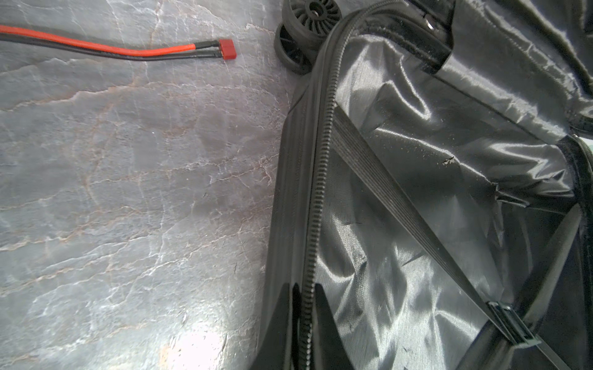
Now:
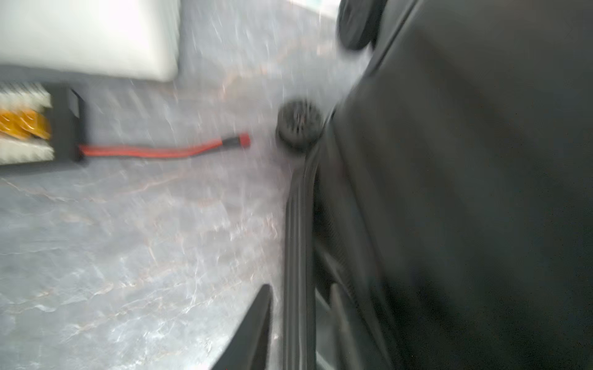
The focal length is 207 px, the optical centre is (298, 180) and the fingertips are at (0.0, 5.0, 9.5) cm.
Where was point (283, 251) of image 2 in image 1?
[277, 197]
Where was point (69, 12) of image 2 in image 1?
out of view
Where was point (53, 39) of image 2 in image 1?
out of view
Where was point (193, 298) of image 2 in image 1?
[160, 257]
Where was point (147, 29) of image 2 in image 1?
out of view
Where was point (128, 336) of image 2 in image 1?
[62, 307]
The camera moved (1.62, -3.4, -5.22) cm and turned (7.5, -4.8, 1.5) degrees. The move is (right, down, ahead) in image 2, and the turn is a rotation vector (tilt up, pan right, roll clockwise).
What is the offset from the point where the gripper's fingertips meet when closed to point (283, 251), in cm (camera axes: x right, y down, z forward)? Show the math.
In image 1: (277, 197)
Lens distortion: small, but non-square pixels can throw off triangulation
Depth ≈ 23.4 cm
Right of the camera ≈ -1.6 cm
Down from the camera ≈ 7.5 cm
From the fingertips = (right, down, depth) - fingertips = (-1.6, 7.5, 23.4) - (0.0, 5.0, 9.5) = (-1.6, 2.5, 13.9) cm
Between the fingers? no
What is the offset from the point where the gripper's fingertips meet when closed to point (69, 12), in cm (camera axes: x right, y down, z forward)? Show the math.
In image 1: out of view, so can't triangulate
Depth ≈ 13.7 cm
Right of the camera ≈ -15.2 cm
Down from the camera ≈ -10.5 cm
From the fingertips = (right, down, depth) - fingertips = (-15.2, -10.5, 13.7) - (0.0, 5.0, 9.5) = (-15.2, -15.5, 4.2) cm
Between the fingers? no
